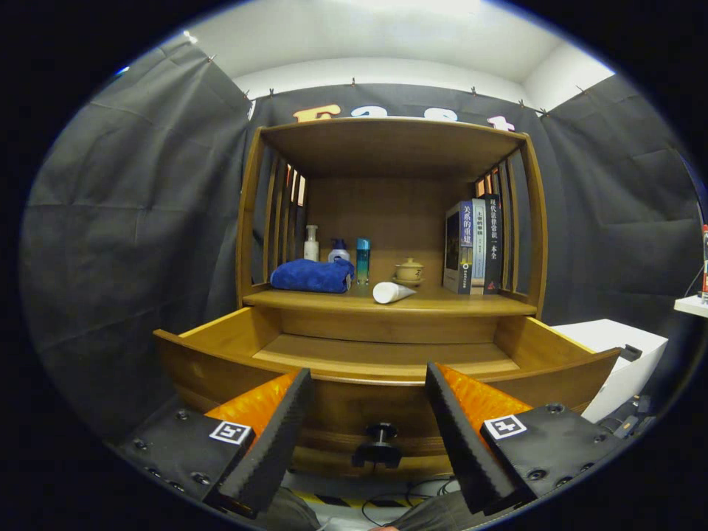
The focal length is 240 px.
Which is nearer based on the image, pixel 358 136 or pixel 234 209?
pixel 358 136

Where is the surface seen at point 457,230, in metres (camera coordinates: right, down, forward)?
(0.251, -0.100, 0.545)

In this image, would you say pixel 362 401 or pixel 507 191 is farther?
pixel 507 191

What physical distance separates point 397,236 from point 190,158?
0.992 m

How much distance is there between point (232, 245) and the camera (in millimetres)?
1055

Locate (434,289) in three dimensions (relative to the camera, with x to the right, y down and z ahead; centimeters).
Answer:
(20.3, 6.9, 58.9)

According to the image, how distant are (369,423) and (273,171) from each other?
575 mm

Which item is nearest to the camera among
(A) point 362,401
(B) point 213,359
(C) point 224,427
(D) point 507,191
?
(C) point 224,427

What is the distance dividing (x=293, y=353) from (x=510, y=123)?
1708 millimetres

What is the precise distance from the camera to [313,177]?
0.730 m

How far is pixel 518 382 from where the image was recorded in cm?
13.9

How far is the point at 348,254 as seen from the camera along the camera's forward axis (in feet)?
2.324

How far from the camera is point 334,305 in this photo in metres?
0.392

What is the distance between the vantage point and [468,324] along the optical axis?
1.506ft

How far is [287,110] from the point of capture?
121.2cm

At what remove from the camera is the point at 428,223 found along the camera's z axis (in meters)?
0.712

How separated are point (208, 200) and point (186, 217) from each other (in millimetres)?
179

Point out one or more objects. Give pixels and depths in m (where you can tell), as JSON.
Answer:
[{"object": "countertop", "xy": [464, 302]}, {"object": "folded blue towel", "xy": [311, 275], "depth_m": 0.511}, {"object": "white pump bottle", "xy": [311, 243], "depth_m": 0.712}, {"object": "white box", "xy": [614, 386]}, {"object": "blue-capped bottle", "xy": [338, 251], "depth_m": 0.694}, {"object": "small lidded ceramic pot", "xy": [409, 273], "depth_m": 0.630}]
